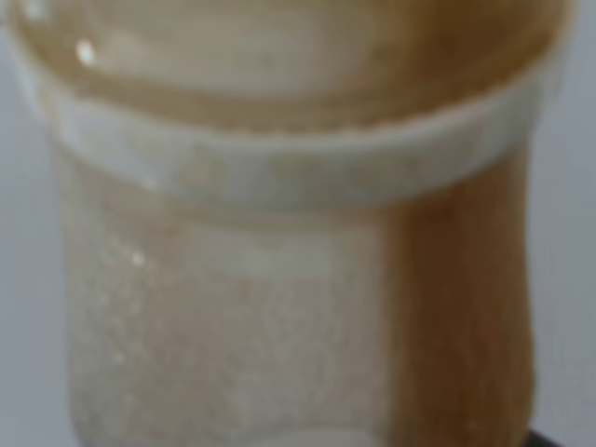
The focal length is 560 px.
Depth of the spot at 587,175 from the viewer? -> 30.9 centimetres.
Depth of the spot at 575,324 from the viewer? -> 29.8 centimetres.
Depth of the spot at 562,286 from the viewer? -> 30.2 centimetres.
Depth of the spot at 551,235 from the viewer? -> 30.8 centimetres.
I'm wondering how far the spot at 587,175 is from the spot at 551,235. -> 3.8 centimetres.
